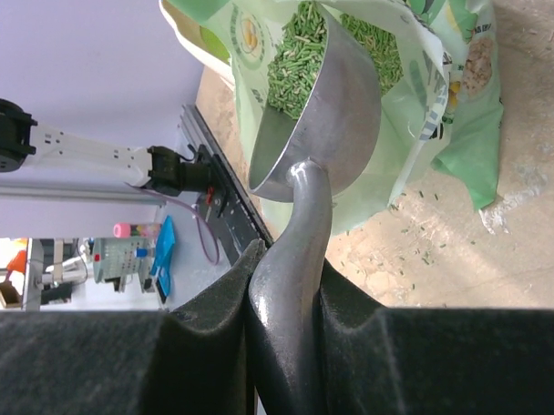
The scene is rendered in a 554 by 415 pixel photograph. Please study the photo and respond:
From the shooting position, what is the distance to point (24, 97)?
31.78 inches

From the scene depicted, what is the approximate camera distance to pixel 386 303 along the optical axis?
0.373m

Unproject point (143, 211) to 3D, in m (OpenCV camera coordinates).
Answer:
(-0.412, 0.013, 1.114)

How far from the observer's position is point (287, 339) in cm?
8.2

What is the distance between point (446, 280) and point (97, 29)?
0.849m

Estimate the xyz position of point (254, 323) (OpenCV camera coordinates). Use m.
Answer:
(-0.005, 0.027, 0.082)

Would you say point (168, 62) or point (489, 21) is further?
point (168, 62)

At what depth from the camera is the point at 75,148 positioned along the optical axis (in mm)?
593

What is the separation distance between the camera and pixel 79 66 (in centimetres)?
81.4

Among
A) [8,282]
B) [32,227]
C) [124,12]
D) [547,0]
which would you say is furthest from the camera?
[8,282]

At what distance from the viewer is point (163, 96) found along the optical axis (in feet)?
3.053

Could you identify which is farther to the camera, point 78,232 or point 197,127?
point 78,232

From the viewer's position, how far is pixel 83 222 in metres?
1.098

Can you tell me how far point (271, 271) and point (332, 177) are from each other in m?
0.066

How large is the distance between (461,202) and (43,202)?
1022 millimetres

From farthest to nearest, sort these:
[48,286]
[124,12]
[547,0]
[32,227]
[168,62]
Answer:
[48,286]
[32,227]
[168,62]
[124,12]
[547,0]

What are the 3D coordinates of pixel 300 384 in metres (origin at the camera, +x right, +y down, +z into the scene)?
(0.005, 0.038, 0.077)

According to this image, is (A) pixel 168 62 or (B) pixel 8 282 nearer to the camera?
(A) pixel 168 62

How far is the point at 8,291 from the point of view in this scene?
9.494 feet

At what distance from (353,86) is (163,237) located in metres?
0.974

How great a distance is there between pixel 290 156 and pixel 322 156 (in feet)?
0.043

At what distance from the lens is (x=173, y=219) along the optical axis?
40.35 inches

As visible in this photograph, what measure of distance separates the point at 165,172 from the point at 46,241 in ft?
3.394
